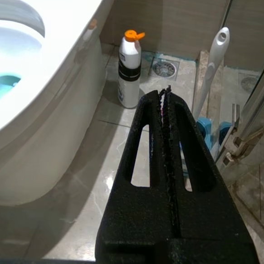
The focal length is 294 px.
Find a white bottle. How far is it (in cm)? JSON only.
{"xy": [129, 72], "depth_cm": 82.3}
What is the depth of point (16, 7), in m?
0.61
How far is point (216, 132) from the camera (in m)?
0.67
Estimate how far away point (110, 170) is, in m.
0.81
